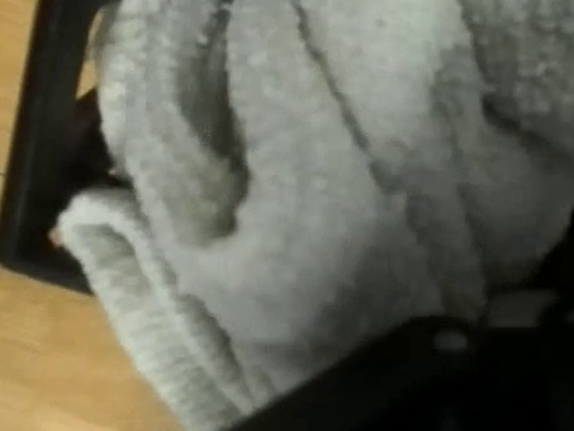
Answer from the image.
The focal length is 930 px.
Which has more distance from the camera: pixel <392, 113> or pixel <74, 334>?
Pixel <74, 334>.

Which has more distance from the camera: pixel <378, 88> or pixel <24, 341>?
Pixel <24, 341>.

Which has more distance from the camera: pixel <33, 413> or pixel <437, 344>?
Pixel <33, 413>.

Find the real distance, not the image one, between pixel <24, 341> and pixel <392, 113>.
approx 24.5 centimeters

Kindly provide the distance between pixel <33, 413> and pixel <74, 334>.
The distance is about 3.8 centimeters.

